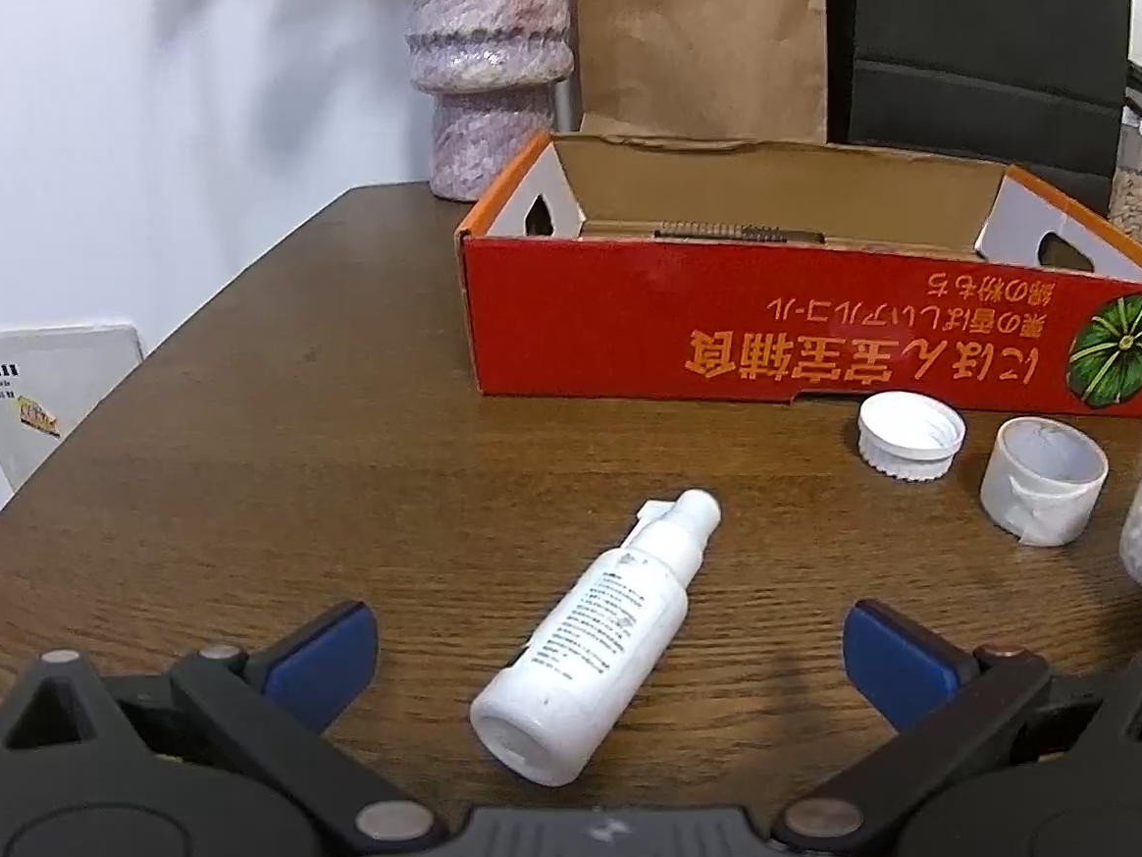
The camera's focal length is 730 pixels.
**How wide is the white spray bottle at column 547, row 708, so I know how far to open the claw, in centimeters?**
2.7 cm

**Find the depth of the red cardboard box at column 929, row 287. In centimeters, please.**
26.1 cm

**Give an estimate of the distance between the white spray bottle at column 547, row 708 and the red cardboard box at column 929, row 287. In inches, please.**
8.4 in

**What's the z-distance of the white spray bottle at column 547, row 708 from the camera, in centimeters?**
14.3 cm

